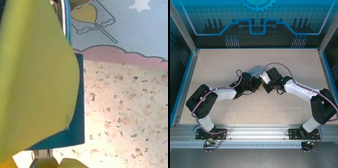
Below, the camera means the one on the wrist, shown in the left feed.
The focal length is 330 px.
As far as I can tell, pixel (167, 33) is 13.0 centimeters from the camera.
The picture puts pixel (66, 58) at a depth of 7.5 centimeters.
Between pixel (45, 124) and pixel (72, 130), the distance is 2.2 centimeters.
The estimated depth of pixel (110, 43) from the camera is 13.6 centimeters.
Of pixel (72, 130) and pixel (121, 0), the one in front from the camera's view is pixel (72, 130).
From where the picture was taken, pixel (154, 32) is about 13.0 centimeters away.
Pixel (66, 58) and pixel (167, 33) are 6.7 centimeters apart.
